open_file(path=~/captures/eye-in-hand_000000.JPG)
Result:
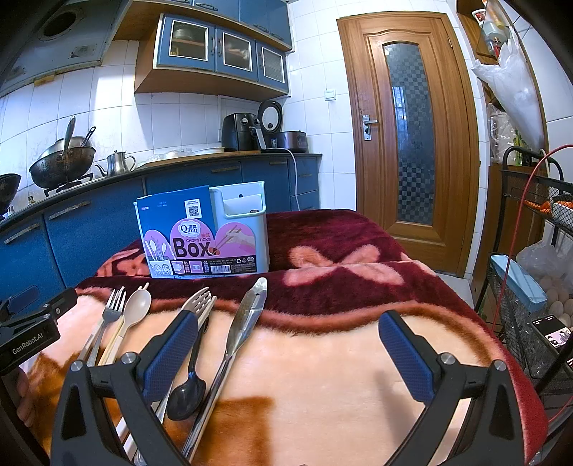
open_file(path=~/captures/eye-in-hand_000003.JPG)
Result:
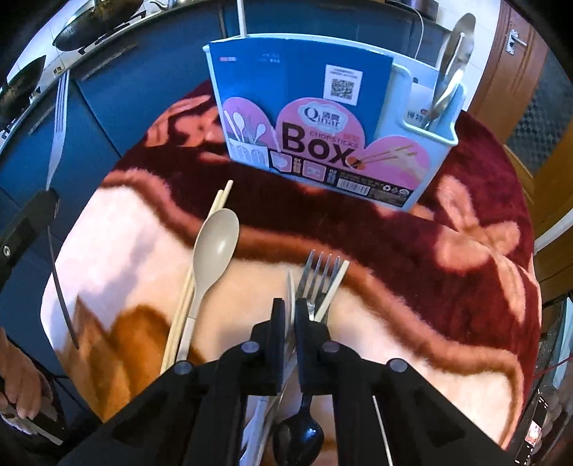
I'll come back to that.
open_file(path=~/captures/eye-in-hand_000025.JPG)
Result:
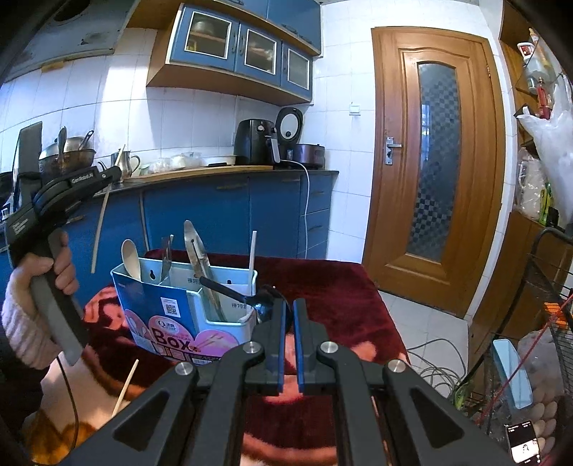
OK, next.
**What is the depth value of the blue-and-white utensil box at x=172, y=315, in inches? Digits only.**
8.2

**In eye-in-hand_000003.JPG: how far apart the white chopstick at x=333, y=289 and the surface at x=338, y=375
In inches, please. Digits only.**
3.0

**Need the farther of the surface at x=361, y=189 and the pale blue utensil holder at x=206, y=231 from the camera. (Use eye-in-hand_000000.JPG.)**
surface at x=361, y=189

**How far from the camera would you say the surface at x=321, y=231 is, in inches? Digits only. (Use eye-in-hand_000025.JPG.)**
60.5

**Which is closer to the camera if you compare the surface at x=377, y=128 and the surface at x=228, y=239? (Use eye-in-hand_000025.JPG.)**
surface at x=228, y=239

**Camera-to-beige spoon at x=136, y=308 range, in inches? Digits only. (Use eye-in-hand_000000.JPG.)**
7.7

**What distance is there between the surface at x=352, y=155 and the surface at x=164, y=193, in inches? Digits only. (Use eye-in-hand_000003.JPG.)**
6.7

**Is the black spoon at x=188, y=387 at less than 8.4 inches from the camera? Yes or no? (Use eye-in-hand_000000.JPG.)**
yes

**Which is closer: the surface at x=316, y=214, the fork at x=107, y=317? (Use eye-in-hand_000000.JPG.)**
fork at x=107, y=317

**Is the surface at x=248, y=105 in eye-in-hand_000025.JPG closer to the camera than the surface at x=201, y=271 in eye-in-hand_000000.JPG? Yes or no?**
no

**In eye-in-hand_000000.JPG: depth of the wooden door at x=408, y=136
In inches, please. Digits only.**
43.5

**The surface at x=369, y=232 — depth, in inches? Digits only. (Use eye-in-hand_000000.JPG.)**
14.8

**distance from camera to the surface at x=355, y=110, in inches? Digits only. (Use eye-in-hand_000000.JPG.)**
47.9

